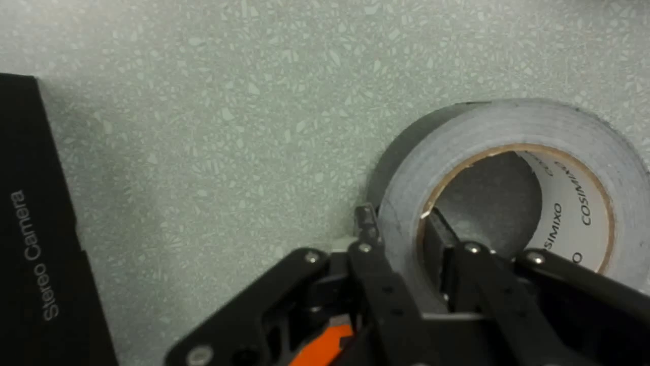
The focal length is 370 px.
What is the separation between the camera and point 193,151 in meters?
0.231

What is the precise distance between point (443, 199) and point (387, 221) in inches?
3.27

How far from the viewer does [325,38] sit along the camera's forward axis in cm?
21.2

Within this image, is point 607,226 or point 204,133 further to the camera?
point 204,133

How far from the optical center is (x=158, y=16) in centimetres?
21.7

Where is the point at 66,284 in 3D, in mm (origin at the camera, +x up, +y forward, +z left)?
(-61, 227, 158)

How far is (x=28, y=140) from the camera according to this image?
21.5 cm

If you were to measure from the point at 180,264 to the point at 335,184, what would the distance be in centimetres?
11.7

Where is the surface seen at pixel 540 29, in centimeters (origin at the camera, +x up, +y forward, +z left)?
(8.4, 20.1, -11.6)

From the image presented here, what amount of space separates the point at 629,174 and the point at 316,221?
15.5 cm

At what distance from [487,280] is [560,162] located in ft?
0.283

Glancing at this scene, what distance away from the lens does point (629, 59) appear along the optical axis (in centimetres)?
20.0

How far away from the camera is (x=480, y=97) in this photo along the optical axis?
0.694ft

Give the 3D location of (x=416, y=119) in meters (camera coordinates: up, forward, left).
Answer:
(0.038, 0.218, -0.053)

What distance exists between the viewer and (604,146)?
14.4 cm

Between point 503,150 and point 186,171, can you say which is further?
point 186,171

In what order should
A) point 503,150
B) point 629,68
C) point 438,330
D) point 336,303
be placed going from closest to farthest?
point 438,330 < point 336,303 < point 503,150 < point 629,68

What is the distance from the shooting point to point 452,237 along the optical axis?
0.136 meters

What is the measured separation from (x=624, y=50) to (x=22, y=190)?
337mm

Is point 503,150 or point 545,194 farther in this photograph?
point 545,194

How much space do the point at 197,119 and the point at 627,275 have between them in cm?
22.8

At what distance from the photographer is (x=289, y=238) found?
0.779 ft

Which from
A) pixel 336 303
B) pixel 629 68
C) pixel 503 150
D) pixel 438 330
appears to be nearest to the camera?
pixel 438 330
